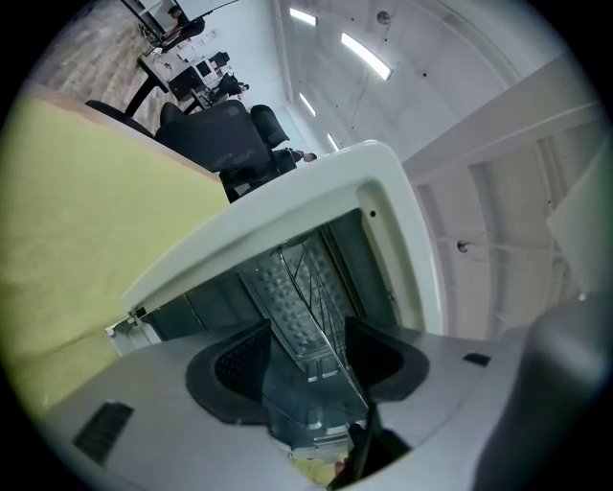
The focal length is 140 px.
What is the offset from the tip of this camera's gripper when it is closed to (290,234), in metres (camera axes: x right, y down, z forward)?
(-0.016, -0.060, -0.041)

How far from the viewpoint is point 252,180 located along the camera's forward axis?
1.218 meters

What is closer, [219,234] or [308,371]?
[219,234]

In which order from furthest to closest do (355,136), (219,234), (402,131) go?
(355,136), (402,131), (219,234)

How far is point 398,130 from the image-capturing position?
223.9 centimetres

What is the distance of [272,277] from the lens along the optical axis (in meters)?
0.325

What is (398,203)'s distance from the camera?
0.202ft

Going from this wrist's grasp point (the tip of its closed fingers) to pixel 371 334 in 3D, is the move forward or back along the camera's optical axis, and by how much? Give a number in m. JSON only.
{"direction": "back", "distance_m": 0.048}

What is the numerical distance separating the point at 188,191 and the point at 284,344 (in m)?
0.448

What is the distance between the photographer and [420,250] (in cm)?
6.4

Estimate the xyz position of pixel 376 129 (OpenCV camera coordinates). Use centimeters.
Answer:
(166.5, -287.0, 275.2)

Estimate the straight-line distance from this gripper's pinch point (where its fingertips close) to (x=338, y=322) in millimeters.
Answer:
275

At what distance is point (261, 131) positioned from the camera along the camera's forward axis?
2.429ft

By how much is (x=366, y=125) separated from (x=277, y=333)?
457.8 cm

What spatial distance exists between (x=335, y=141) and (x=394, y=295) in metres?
5.485

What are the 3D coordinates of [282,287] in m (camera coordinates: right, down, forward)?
(-0.061, 0.092, 0.329)

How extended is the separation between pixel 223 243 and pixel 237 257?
1.0cm

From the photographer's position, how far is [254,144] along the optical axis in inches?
27.85

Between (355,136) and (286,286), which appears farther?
(355,136)

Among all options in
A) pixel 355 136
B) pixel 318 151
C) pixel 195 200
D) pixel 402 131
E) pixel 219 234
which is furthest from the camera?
pixel 318 151

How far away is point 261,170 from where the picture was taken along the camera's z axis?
3.793 feet

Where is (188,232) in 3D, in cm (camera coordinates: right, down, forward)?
(-23.1, -2.9, 23.1)

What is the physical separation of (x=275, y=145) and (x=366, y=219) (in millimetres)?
981

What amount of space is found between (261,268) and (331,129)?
18.022ft

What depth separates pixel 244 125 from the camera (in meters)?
0.664

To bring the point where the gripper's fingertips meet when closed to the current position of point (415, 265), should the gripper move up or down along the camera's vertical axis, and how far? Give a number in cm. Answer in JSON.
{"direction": "up", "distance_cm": 4.4}
